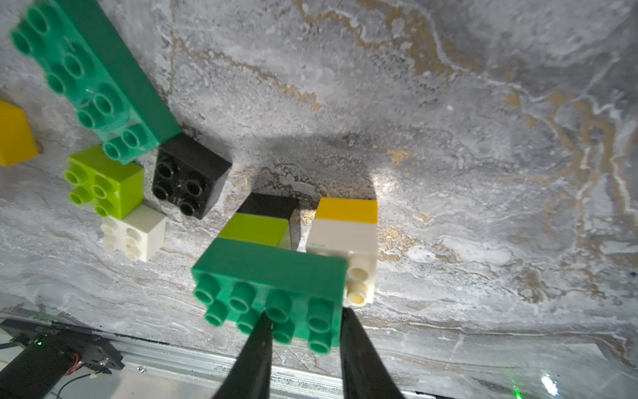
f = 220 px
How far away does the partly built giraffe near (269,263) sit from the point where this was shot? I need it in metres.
I'd say 0.087 m.
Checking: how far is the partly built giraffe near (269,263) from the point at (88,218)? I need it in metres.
The distance is about 0.166 m.
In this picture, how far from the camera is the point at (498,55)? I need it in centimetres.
I'd estimate 7.9 cm.
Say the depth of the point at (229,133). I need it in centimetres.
It's 11.1 cm away.
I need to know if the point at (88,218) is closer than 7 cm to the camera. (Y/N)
N
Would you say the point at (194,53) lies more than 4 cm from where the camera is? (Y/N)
Y
